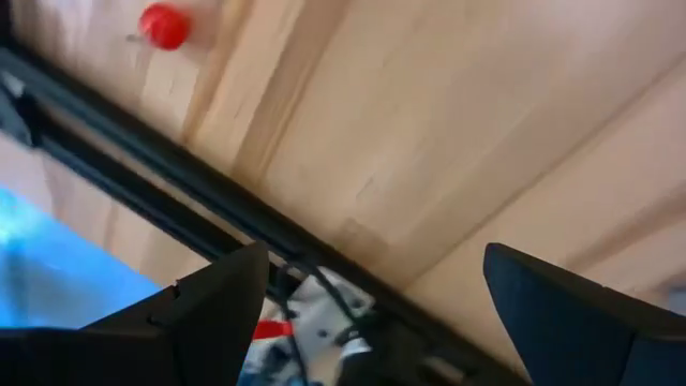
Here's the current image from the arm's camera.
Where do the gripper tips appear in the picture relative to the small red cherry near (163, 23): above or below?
below
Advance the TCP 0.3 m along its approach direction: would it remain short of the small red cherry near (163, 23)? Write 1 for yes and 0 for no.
0
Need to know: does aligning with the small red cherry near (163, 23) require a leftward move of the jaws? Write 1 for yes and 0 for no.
1
